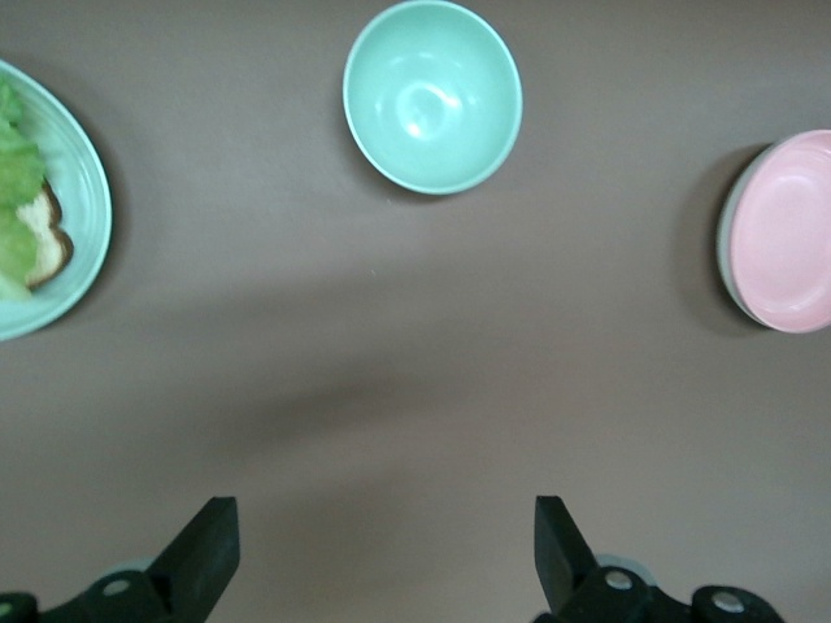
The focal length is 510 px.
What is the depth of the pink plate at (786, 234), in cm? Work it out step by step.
Physical size ≈ 18.2 cm
Edge pixels: (773, 144), (773, 329)
Size in the image = 329 − 144 = 185 px
Depth = focal length × physical size ÷ size in the image = 510 × 18.2 ÷ 185 = 50.2 cm
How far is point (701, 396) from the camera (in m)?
0.54
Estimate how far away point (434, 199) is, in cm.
43.6
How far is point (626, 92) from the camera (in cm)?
45.9
